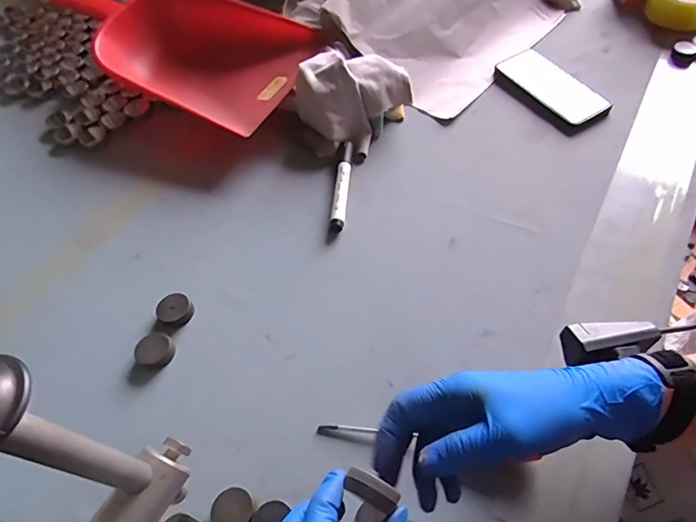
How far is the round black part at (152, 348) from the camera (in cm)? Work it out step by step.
Edges: (134, 350), (175, 350)
True size across the line of sight ≈ 4.0 cm
Size in the image = 175 - 134 = 41 px
Focal length ≈ 460 px
Distance = focal length * true size / size in the image = 460 * 4.0 / 41 = 44.9 cm
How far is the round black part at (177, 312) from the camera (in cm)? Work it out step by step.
Edges: (155, 310), (194, 310)
True size across the line of sight ≈ 4.0 cm
Size in the image = 194 - 155 = 39 px
Distance = focal length * true size / size in the image = 460 * 4.0 / 39 = 47.2 cm
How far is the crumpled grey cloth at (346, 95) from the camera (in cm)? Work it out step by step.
Edges: (294, 100), (412, 100)
True size across the line of sight ≈ 15.4 cm
Size in the image = 412 - 294 = 118 px
Distance = focal length * true size / size in the image = 460 * 15.4 / 118 = 60.0 cm
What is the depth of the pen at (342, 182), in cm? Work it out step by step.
Edges: (347, 141), (335, 234)
True size across the line of sight ≈ 11.3 cm
Size in the image = sqrt((347 - 335)^2 + (234 - 141)^2) = 94 px
Distance = focal length * true size / size in the image = 460 * 11.3 / 94 = 55.3 cm
